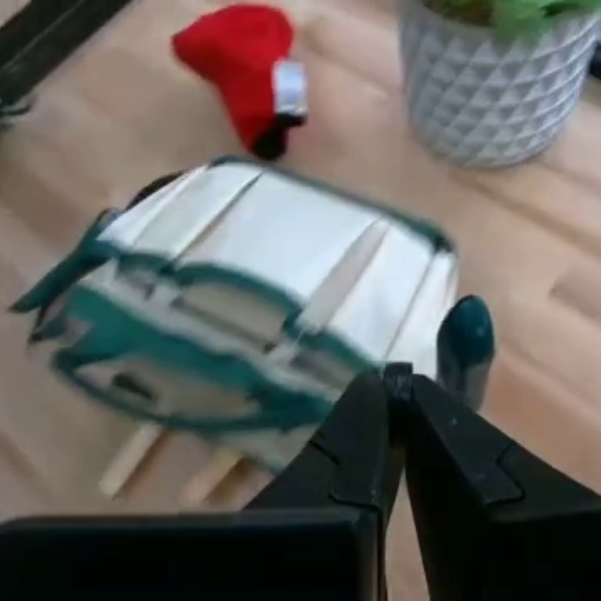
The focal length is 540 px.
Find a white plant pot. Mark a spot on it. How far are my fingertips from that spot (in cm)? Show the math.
Where the fingertips would meet: at (402, 393), depth ≈ 10.9 cm
White plant pot: at (493, 85), depth ≈ 33.6 cm
Forward = object depth - fingertip depth = 33.6 - 10.9 = 22.7 cm
Right of the fingertips ≈ 7.9 cm
Down from the fingertips ≈ -15.2 cm
Straight-line distance = √(forward² + right² + down²) = √(22.7² + 7.9² + (-15.2)²) = 28.4 cm
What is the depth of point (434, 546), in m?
0.08
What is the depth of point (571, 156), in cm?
41.2
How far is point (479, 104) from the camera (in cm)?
35.3
